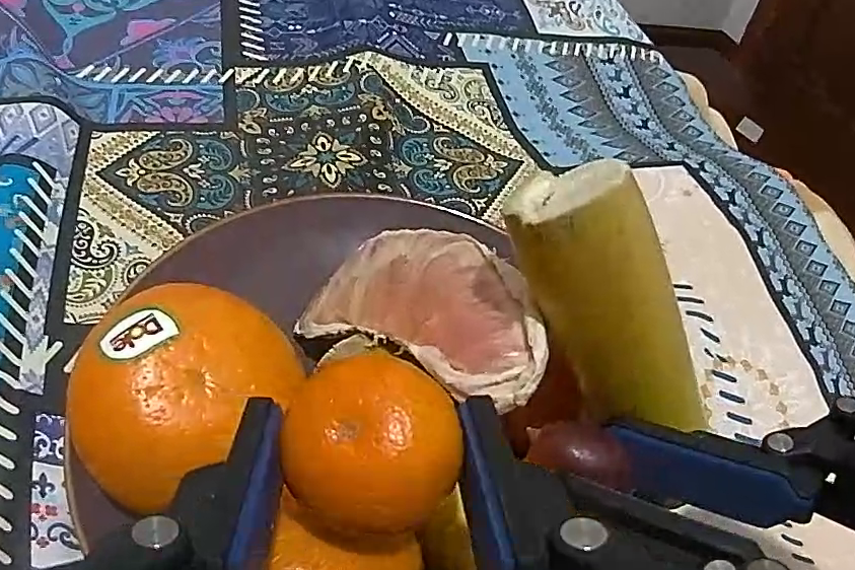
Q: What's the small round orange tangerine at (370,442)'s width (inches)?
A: ~1.2 in
